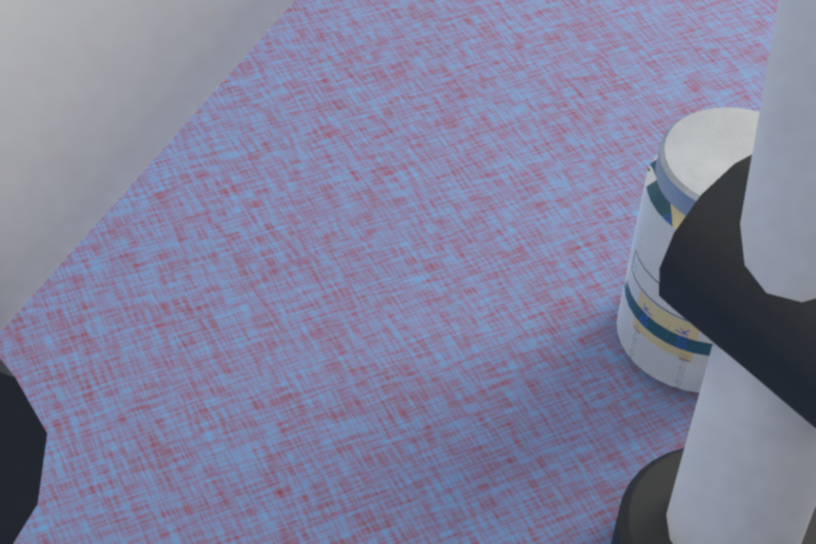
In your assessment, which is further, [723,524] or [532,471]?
[532,471]

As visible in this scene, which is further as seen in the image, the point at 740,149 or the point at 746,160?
the point at 740,149

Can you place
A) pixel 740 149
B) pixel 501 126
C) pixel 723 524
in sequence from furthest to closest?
pixel 501 126, pixel 740 149, pixel 723 524

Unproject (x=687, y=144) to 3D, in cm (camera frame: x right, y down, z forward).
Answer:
(12.3, -5.6, 70.8)

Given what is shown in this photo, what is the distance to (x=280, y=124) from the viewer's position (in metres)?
0.89

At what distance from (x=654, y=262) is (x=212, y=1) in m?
0.50

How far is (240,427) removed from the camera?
736 millimetres

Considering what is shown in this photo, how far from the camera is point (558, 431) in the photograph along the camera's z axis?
74.3 centimetres

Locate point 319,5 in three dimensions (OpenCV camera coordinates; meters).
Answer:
(-0.054, -0.161, 0.969)

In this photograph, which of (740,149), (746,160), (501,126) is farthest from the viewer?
(501,126)

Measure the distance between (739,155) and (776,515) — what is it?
171 mm

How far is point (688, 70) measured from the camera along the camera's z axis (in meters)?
0.94

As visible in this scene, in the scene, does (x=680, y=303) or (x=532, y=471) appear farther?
(x=532, y=471)

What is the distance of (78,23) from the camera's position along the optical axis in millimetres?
237

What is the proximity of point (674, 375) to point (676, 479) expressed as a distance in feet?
0.36

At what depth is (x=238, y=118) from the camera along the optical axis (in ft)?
2.92

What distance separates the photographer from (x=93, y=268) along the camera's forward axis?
80.4cm

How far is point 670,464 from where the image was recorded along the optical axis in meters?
0.69

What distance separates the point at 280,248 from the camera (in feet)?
2.69

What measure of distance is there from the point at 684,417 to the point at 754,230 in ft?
0.79

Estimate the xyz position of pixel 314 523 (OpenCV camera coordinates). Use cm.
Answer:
(-4.1, 11.0, 70.0)

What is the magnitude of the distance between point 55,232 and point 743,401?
375 mm

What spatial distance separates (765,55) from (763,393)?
1.416 ft
